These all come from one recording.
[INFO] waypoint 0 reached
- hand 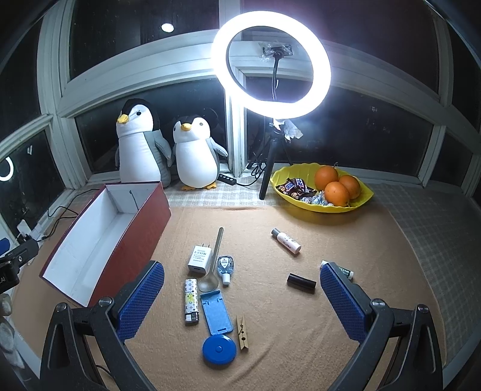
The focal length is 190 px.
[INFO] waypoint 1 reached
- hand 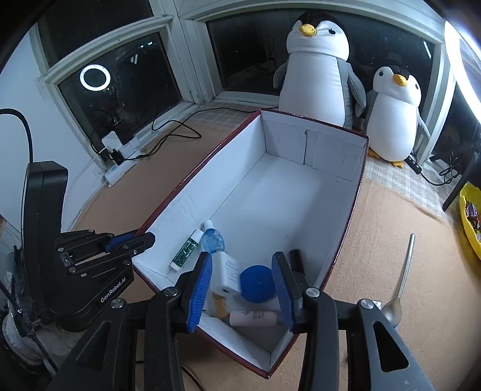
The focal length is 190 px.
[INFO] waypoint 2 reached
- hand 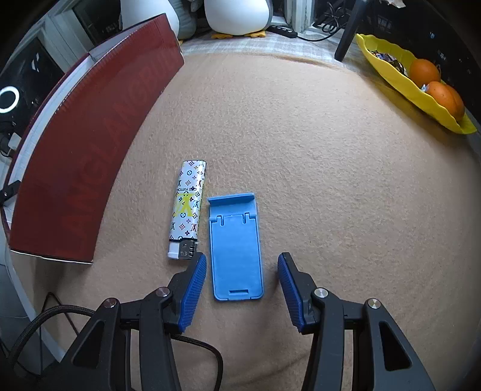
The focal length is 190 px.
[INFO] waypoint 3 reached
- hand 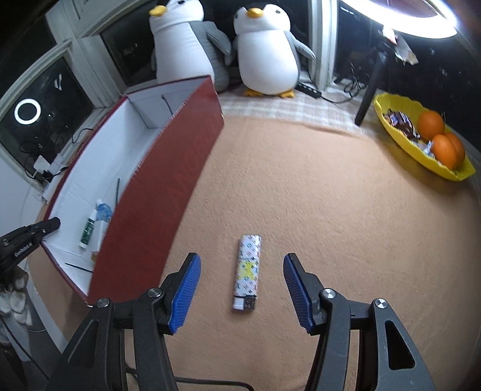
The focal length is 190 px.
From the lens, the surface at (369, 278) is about 6.5 inches away.
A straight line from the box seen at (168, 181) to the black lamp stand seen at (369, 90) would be 14.0 inches long.
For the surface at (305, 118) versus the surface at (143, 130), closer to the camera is the surface at (305, 118).
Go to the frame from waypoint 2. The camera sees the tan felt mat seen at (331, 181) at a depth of 5.6 inches.
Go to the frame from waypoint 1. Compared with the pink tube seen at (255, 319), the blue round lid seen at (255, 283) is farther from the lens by 1.2 inches.
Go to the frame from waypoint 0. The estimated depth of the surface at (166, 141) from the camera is 19.3 inches.
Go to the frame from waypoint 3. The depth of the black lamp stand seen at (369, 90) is 8.5 inches.
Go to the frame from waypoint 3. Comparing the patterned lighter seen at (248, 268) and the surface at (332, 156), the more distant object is the surface at (332, 156).
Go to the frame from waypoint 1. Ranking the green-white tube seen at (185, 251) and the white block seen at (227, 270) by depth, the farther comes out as the green-white tube.
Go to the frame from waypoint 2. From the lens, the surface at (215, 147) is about 6.4 inches away.
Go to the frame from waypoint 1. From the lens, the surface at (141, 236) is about 7.1 inches away.
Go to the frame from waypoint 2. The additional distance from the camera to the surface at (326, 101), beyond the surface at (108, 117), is 1.5 inches.
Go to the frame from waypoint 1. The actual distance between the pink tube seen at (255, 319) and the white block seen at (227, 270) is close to 2.7 inches.
